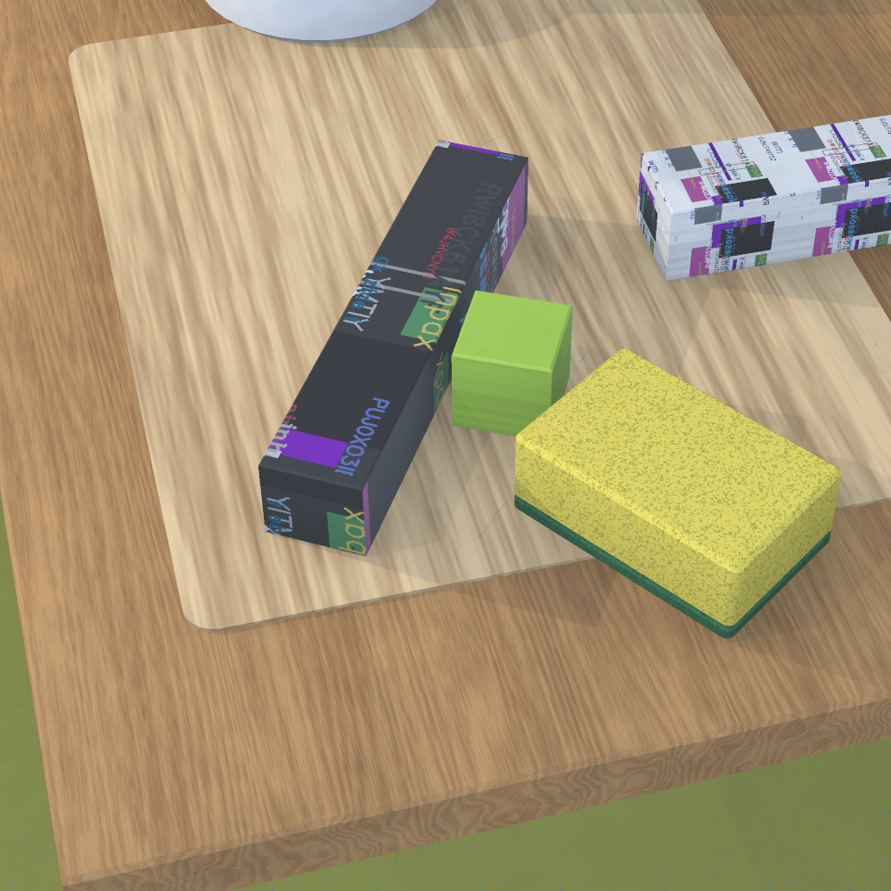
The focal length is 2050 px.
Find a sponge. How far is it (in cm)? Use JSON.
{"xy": [675, 491], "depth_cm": 74.0}
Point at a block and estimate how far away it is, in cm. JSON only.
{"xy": [510, 362], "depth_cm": 78.8}
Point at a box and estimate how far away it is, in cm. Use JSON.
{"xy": [393, 351], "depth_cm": 79.6}
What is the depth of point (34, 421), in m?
0.83
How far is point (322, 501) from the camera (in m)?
0.76
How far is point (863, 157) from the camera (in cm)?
87.9
